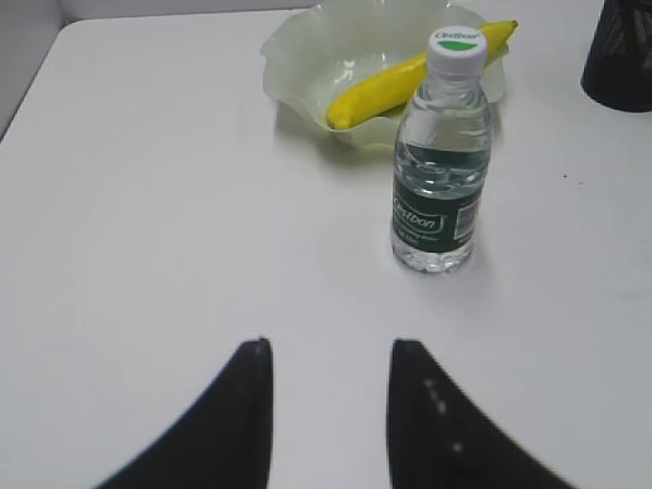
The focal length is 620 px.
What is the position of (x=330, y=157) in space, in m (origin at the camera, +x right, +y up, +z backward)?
(0.004, 0.074, -0.526)

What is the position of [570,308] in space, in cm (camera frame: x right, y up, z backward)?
(16.2, -4.2, -41.7)

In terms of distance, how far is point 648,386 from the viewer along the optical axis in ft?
1.243

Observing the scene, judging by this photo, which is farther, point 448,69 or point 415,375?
point 448,69

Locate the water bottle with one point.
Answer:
(441, 153)

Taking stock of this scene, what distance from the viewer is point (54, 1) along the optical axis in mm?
674

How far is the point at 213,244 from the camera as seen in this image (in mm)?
467

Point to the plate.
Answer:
[291,45]

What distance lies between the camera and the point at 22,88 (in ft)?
1.965

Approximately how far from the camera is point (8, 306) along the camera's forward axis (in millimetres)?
437

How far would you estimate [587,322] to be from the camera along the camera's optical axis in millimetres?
410

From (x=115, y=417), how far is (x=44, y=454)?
4.2 cm

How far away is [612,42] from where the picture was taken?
1.725ft

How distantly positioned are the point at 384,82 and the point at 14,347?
35.2 centimetres

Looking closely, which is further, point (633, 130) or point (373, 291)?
point (633, 130)

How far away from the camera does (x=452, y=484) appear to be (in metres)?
0.074

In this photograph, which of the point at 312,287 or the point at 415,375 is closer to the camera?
the point at 415,375

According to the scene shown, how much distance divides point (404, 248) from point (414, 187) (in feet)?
0.198

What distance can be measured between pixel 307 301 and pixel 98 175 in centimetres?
22.7

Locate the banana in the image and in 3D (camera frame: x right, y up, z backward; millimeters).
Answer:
(397, 81), at (62, 143, -535)
